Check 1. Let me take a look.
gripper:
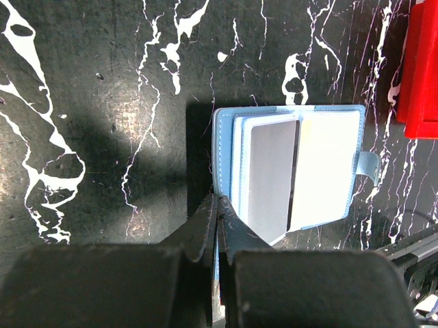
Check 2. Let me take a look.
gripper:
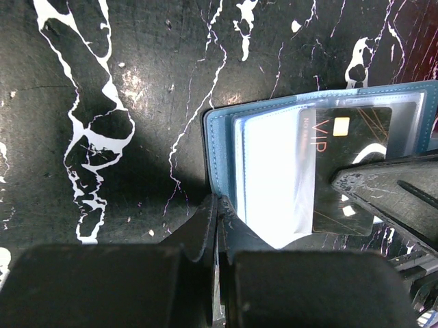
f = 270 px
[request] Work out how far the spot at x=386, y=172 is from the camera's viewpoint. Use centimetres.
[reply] Close to 15.4 centimeters.
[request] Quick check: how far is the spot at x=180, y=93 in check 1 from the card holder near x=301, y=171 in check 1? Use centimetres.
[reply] Estimated: 9.7 centimeters.
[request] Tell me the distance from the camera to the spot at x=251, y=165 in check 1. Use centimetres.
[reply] About 15.3 centimeters.
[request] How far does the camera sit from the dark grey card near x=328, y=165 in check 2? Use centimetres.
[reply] 16.9 centimeters or so.
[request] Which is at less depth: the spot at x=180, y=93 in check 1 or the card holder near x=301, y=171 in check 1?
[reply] The spot at x=180, y=93 in check 1 is closer.
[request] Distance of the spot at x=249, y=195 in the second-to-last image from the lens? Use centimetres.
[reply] Estimated at 15.8 centimeters.
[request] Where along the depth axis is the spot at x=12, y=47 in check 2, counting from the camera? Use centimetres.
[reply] About 9.0 centimeters from the camera.
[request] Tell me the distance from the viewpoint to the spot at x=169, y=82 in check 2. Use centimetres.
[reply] It's roughly 11.9 centimeters from the lens.
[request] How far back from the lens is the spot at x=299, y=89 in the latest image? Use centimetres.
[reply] The spot at x=299, y=89 in the latest image sits about 15.5 centimeters away.
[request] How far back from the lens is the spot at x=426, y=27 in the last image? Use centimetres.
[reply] Roughly 19.2 centimeters from the viewpoint.
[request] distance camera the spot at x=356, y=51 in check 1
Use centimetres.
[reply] Maybe 21.4 centimeters.
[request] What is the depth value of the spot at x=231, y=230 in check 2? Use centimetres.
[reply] About 9.2 centimeters.
